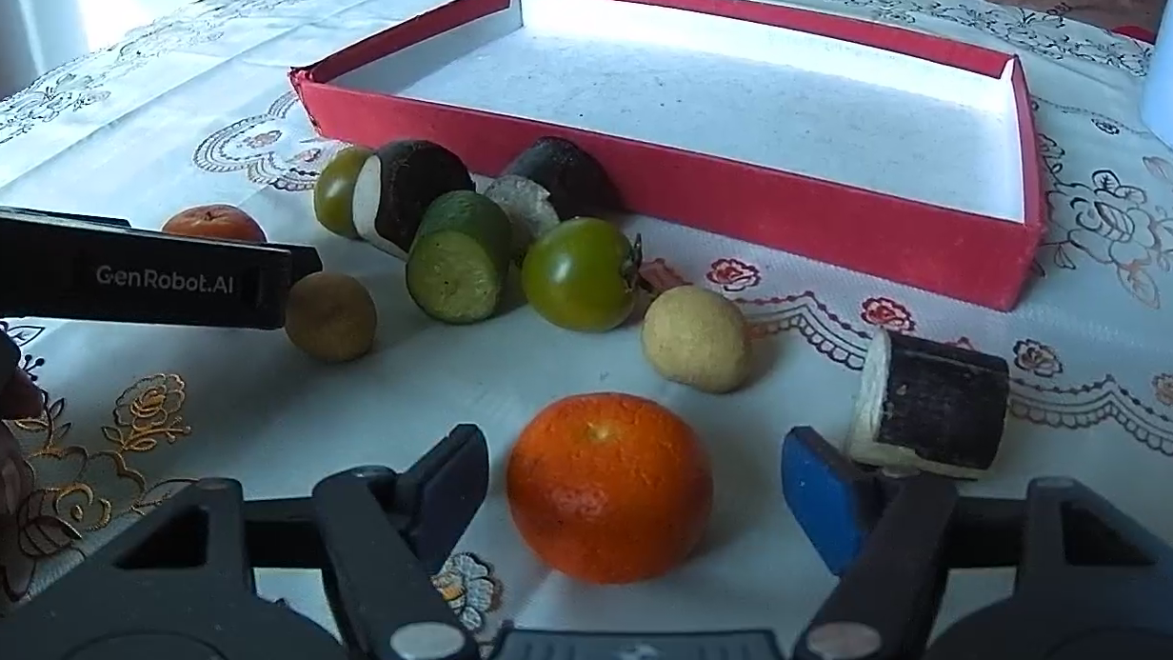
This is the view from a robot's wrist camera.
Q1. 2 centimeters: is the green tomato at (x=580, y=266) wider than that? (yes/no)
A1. yes

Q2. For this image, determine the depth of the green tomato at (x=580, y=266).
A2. around 20.2 centimeters

